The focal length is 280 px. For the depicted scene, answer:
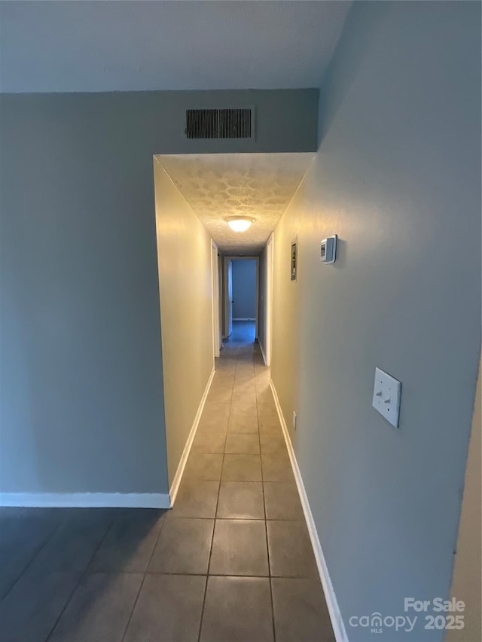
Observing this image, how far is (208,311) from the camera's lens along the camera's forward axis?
3822 millimetres

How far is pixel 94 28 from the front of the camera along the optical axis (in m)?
1.10

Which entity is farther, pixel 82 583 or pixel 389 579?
pixel 82 583

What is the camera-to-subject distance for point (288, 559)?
1.40 metres

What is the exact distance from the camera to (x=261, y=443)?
239 centimetres

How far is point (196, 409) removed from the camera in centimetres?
276

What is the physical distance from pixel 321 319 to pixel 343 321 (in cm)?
30

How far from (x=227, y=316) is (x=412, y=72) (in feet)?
20.1

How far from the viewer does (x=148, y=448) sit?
171 centimetres

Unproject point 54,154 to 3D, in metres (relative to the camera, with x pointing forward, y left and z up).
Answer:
(1.50, 1.02, 0.91)

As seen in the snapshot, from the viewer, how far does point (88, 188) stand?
152 centimetres

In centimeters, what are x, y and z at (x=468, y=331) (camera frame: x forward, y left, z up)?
(46, -38, -2)

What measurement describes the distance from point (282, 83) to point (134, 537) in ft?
8.39

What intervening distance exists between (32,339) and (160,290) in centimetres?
82

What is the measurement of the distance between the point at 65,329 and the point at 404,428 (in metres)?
1.74

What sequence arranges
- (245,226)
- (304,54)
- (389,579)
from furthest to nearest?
(245,226)
(304,54)
(389,579)

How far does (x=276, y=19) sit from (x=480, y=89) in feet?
3.35

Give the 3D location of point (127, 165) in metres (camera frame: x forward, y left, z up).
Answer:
(1.50, 0.62, 0.85)

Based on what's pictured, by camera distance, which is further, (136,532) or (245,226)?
(245,226)

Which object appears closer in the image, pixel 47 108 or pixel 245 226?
pixel 47 108

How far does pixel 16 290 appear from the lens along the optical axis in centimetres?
160

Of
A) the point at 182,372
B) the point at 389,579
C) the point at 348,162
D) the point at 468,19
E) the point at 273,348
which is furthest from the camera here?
the point at 273,348

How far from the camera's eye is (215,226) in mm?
3320
